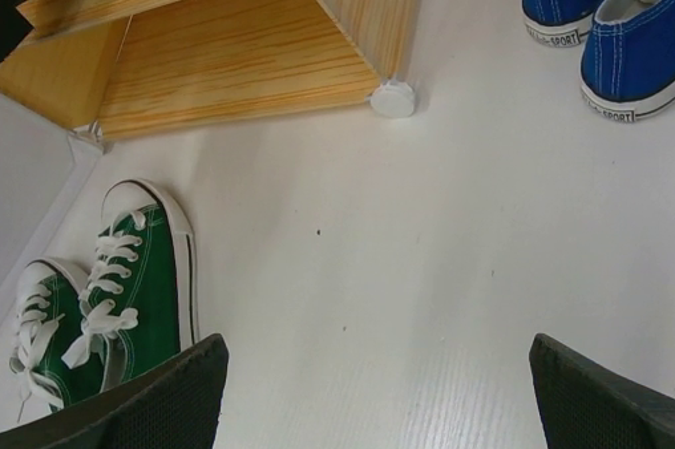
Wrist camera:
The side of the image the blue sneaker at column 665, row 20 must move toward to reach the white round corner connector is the left.
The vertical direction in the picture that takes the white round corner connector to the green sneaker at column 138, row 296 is down.
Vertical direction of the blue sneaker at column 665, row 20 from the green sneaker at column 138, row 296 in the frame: up
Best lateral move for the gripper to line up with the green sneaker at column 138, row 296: left.
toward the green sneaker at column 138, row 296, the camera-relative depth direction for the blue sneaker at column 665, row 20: farther
